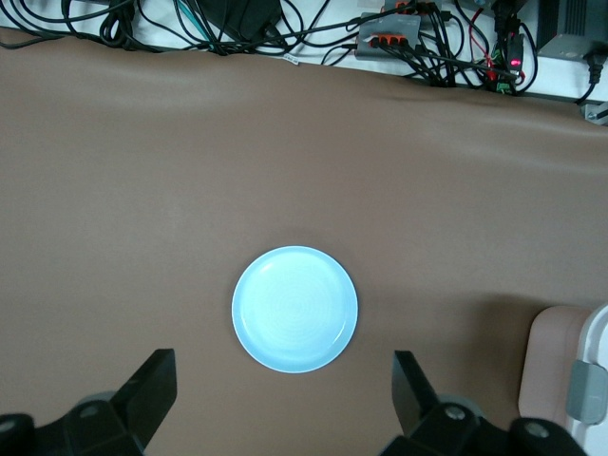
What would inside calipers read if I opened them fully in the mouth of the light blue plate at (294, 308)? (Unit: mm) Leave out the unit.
172
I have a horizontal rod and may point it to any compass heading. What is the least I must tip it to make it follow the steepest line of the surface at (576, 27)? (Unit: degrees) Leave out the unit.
1
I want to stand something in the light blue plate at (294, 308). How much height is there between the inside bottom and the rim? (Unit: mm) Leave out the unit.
11
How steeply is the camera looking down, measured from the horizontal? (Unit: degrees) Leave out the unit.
84
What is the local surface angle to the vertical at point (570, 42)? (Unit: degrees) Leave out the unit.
2
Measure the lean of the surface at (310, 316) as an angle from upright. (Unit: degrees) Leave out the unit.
89
